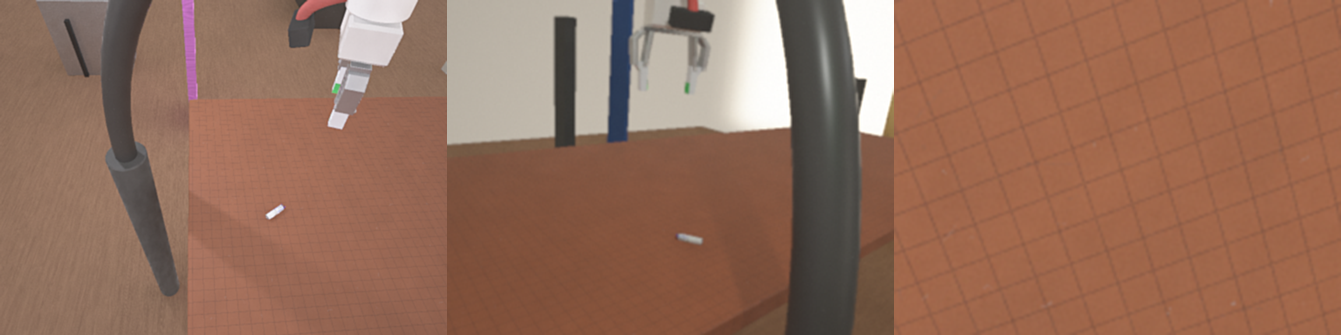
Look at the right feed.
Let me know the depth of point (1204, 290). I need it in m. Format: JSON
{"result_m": 0.384}
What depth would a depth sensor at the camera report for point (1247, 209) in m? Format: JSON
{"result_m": 0.378}
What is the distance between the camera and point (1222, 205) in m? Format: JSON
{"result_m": 0.374}
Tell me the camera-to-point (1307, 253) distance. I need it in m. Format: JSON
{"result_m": 0.393}
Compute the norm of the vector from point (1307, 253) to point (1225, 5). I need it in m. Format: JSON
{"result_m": 0.129}
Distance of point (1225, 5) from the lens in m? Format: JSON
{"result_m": 0.347}
